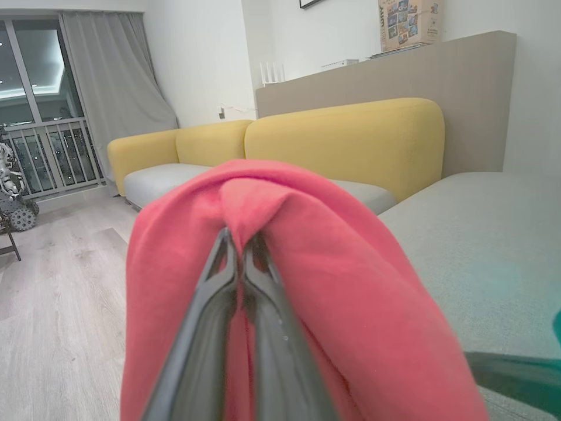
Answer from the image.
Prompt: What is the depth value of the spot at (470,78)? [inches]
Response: I'd say 45.8in.

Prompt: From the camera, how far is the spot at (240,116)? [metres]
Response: Depth: 2.450m.

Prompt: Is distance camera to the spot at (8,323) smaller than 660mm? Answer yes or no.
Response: no

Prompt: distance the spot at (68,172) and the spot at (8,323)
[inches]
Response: Best guess: 104.9in.

